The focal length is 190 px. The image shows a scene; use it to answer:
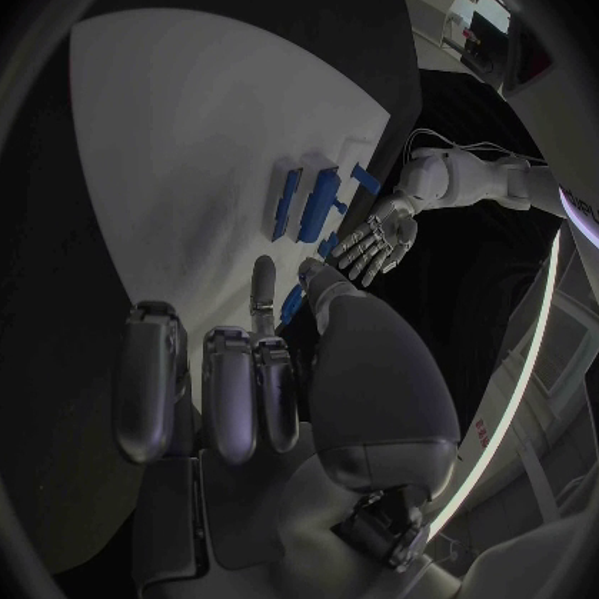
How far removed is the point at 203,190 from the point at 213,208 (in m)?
0.01

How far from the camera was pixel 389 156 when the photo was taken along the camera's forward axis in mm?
455

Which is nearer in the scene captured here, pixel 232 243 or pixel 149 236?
pixel 149 236

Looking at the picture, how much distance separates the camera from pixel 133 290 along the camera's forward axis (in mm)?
81

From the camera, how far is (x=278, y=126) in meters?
0.11

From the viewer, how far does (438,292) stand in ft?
2.65

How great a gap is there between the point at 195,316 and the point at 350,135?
9.14 inches

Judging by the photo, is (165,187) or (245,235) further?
(245,235)

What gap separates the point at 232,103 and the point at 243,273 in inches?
4.86

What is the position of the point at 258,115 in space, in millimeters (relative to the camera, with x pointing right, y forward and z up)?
(-23, 91, 85)

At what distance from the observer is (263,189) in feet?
0.45

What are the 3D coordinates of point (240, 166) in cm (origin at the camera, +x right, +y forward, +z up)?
(-3.5, 10.5, 6.5)

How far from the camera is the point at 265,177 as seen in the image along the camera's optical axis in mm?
130

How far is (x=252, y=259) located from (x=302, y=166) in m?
0.08

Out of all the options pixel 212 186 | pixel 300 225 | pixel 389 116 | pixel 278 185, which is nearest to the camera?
pixel 212 186

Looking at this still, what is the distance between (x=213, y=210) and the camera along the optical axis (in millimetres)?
107

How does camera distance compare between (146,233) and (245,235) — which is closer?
(146,233)

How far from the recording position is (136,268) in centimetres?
7.8

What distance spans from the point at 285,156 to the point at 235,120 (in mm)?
57

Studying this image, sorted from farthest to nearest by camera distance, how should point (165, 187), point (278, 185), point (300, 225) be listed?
point (300, 225)
point (278, 185)
point (165, 187)

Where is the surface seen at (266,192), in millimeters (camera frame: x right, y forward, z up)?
(-25, 141, 67)

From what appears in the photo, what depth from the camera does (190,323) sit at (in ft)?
0.47

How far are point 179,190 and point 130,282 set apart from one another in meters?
0.05
